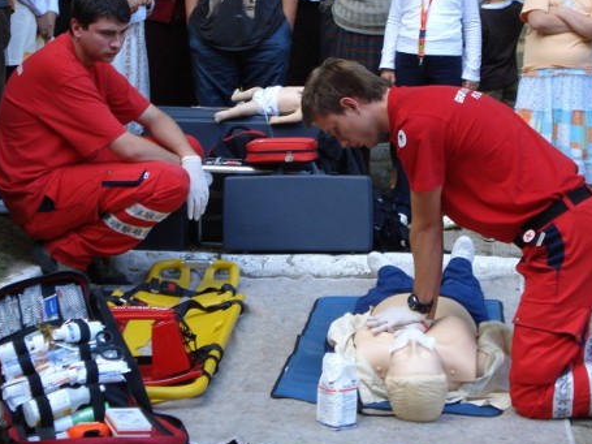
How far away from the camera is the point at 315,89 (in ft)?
13.0

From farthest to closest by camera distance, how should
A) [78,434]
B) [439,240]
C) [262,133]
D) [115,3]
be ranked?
1. [262,133]
2. [115,3]
3. [439,240]
4. [78,434]

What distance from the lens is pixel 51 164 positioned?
543cm

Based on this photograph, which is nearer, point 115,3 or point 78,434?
point 78,434

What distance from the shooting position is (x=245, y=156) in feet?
20.2

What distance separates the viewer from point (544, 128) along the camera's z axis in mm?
6305

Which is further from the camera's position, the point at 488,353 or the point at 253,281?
the point at 253,281

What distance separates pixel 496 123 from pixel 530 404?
0.95m

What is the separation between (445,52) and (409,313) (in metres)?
2.65

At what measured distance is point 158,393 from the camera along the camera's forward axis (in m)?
4.08

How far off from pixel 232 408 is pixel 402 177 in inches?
106

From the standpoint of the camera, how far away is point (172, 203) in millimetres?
5335

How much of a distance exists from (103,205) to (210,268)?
2.05ft

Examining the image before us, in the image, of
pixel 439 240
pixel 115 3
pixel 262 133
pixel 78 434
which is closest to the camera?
pixel 78 434

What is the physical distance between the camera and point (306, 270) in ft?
18.7

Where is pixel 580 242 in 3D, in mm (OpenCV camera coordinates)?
(950, 69, 3916)

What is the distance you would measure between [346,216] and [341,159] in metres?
0.59

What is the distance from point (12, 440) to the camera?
3446 millimetres

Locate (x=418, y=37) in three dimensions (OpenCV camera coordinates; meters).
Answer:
(0.68, -1.02, 6.50)

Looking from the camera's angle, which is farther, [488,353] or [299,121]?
[299,121]

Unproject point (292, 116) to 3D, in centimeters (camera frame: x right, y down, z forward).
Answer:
(-2, -56, 621)

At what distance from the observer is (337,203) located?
5.77m

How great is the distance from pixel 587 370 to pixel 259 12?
12.0 feet
